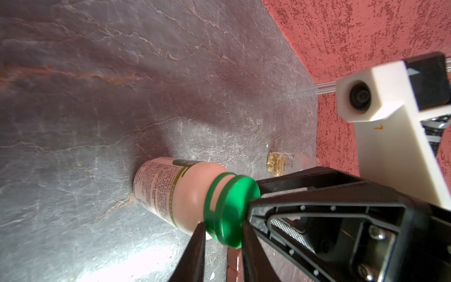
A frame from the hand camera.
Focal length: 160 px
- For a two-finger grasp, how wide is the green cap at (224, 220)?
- 0.026 meters.
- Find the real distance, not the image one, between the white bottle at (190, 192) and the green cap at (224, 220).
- 0.030 meters.
